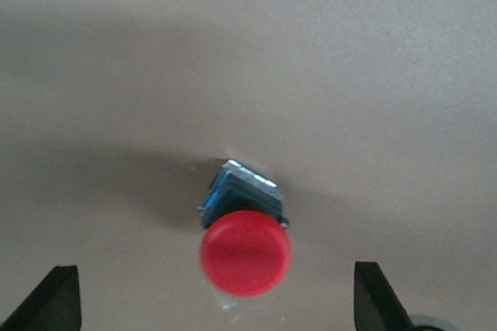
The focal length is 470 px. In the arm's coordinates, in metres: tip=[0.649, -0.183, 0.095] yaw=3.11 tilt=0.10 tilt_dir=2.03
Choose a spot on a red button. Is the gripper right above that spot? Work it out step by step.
Red button: at (245, 252)
Going straight down, the gripper lands at: (220, 237)
Error right in the image ≈ 0.010 m
Error up in the image ≈ -0.007 m
Image right, in the arm's axes = (cos(yaw), sin(yaw)) = (cos(3.11), sin(3.11)) = (-1.000, 0.032)
Image up, in the arm's axes = (-sin(yaw), cos(yaw)) = (-0.032, -1.000)
Move = error right × image right + error up × image up = 0.010 × (-1.000, 0.032) + (-0.007) × (-0.032, -1.000) = (-0.010, 0.007) m
Target = tip + move = (0.649, -0.183) + (-0.010, 0.007) = (0.639, -0.176) m
Distance to move = √((-0.010)² + 0.007²) = 0.012 m
Lined up (within 0.02 m)? 0.012 < 0.02, so yes
